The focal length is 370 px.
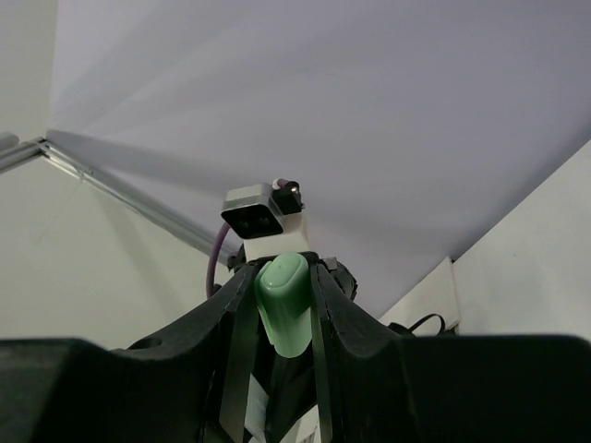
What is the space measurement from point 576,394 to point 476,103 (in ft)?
2.15

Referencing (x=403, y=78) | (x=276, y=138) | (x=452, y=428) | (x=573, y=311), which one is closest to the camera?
(x=452, y=428)

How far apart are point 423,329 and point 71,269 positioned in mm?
990

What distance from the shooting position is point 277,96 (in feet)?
2.19

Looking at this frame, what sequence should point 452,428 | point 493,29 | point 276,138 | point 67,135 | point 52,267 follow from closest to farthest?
point 452,428 → point 493,29 → point 276,138 → point 67,135 → point 52,267

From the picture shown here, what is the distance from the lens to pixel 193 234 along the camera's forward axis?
864 millimetres

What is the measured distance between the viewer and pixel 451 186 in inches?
26.74

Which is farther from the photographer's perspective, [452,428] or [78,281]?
[78,281]

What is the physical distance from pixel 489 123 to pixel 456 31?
15.7 centimetres

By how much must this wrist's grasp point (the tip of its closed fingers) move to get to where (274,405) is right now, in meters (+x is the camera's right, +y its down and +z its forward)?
(-0.009, 0.091, 0.072)

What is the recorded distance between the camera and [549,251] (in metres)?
0.49

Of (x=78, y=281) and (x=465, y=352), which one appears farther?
(x=78, y=281)

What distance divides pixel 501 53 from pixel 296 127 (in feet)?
1.15

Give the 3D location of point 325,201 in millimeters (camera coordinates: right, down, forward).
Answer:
(59, -47, 768)

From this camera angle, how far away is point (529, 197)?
1.944ft

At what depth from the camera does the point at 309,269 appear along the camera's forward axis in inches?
5.64

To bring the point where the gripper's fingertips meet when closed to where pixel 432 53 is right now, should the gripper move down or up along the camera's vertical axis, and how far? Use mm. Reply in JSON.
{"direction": "up", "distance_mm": 288}

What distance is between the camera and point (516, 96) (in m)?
0.57

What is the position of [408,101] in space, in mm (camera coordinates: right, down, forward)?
(189, -207, 617)

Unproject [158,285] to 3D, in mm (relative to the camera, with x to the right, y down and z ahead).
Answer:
(-392, 174, 1028)

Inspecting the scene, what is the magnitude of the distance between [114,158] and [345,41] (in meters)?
0.59

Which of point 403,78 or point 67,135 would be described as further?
point 67,135

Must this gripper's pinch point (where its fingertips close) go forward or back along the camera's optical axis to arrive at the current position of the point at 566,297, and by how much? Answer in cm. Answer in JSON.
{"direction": "forward", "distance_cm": 27.5}

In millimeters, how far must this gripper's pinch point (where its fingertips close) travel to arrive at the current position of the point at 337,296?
48

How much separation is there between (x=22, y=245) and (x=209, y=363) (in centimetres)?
127.7

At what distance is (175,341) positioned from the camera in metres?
0.07

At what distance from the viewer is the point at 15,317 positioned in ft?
4.16
